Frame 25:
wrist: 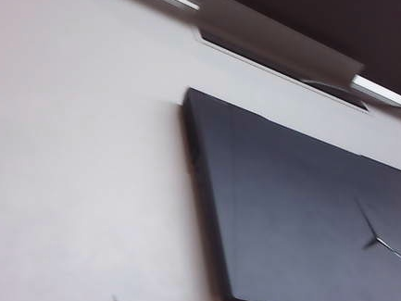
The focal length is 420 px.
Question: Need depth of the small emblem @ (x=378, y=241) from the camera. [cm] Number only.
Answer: 40.2

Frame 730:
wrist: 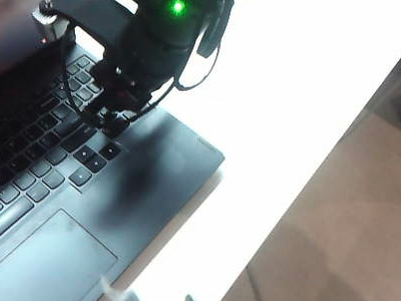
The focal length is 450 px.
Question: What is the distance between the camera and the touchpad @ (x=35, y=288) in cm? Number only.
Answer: 40.0

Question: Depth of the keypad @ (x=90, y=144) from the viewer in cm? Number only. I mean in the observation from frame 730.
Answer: 48.2

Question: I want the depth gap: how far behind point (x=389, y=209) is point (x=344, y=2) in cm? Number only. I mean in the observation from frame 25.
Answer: 34.2

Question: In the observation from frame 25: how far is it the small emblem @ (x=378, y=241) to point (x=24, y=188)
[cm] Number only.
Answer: 31.7

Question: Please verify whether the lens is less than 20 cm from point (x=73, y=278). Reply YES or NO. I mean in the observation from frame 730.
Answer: NO

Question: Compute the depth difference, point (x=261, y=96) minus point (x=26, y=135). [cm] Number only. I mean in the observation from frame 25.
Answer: 29.6

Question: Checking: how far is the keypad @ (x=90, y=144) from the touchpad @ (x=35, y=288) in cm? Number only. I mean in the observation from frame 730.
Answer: 15.3

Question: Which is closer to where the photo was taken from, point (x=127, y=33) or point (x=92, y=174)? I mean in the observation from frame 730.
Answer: point (x=127, y=33)

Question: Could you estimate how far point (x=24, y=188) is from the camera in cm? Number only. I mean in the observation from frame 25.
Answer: 27.5

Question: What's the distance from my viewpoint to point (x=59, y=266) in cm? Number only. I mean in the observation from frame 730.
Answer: 41.2

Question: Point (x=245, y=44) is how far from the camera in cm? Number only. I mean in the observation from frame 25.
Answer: 76.5

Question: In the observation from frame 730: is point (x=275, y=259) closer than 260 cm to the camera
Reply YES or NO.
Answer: YES

